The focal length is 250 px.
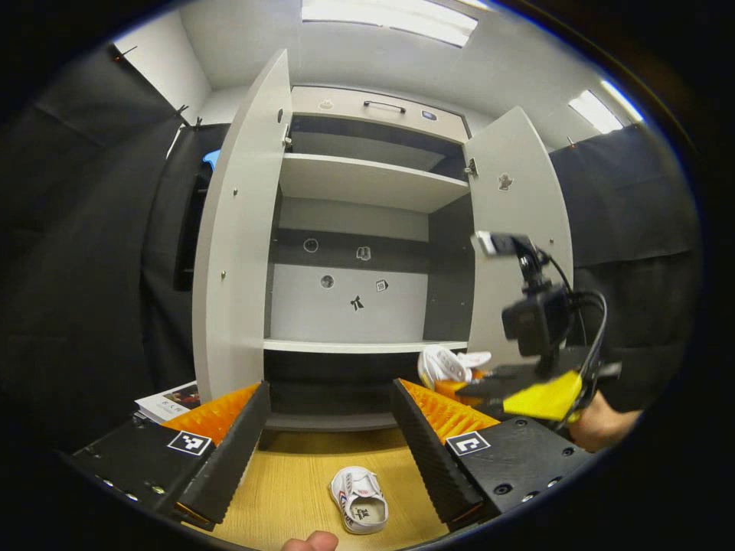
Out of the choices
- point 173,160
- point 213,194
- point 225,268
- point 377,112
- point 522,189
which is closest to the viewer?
point 213,194

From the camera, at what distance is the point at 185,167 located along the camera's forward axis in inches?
27.97

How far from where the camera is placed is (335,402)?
52.0 centimetres

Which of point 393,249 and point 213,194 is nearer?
point 213,194

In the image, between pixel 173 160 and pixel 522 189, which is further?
pixel 173 160

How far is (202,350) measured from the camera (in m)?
0.16

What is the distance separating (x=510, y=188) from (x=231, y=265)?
1.648ft

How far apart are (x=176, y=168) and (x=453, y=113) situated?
1.05 meters

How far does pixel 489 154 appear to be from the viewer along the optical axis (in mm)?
450

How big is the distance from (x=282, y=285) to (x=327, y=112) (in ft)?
1.84

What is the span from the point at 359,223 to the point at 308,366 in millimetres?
508

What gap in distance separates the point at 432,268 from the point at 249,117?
669 mm

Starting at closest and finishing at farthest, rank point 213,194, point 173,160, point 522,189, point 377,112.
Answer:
1. point 213,194
2. point 522,189
3. point 377,112
4. point 173,160

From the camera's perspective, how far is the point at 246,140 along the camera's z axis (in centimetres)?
20.9

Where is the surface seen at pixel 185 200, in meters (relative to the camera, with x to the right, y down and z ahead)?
(-0.694, -0.342, 0.715)

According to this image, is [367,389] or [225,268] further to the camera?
[367,389]

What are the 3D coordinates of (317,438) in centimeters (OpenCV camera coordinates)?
(-11.1, 46.9, 47.9)

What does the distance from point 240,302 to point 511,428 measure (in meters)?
0.30

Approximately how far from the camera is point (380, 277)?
750mm

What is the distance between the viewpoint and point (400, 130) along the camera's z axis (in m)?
0.53

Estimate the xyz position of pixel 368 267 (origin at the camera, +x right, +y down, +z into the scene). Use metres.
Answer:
(0.004, -0.028, 0.742)

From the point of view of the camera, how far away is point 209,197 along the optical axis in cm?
17.5

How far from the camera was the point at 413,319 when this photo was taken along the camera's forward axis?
77.3cm
